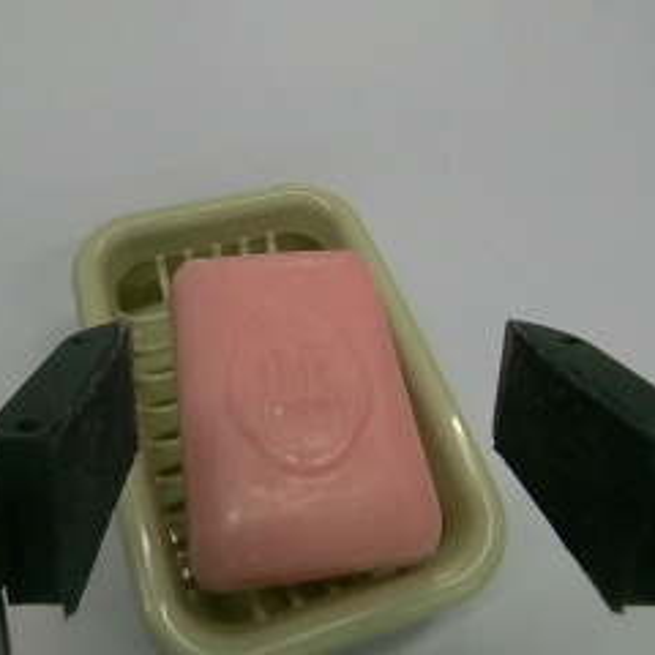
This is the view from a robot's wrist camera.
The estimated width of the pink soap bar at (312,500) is 5.1 cm.
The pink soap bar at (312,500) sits 11.9 cm from the camera.
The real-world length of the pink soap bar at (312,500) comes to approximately 7.5 cm.
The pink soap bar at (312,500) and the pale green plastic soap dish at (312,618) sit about 2.5 cm from each other.
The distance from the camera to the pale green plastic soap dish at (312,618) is 12.2 cm.
